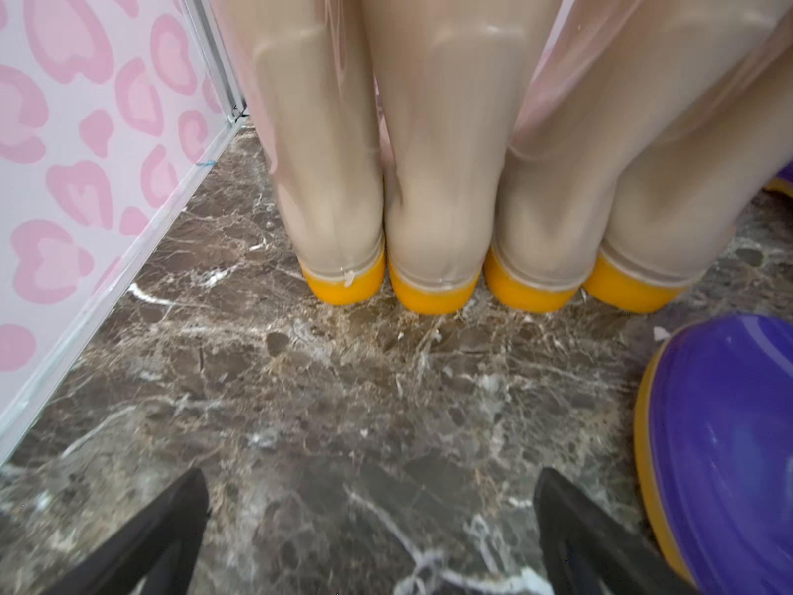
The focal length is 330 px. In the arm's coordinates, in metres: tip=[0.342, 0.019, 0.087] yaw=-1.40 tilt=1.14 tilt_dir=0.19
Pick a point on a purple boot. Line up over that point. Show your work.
Purple boot: pixel (748, 447)
Going straight down, the gripper lands at: (375, 522)
Gap right in the picture ≈ 0.143 m
Gap up in the picture ≈ 0.016 m
Picture right, in the arm's axes = (cos(yaw), sin(yaw)) = (cos(-1.40), sin(-1.40)) = (0.170, -0.985)
Picture up, in the arm's axes = (-sin(yaw), cos(yaw)) = (0.985, 0.170)
Move = gap right × picture right + gap up × picture up = 0.143 × (0.170, -0.985) + 0.016 × (0.985, 0.170) = (0.040, -0.138) m
New position = tip + move = (0.342, 0.019) + (0.040, -0.138) = (0.382, -0.119) m
Distance to move = √(0.040² + (-0.138)²) = 0.144 m
Already lined up (within 0.02 m)? 0.144 ≥ 0.02, so no
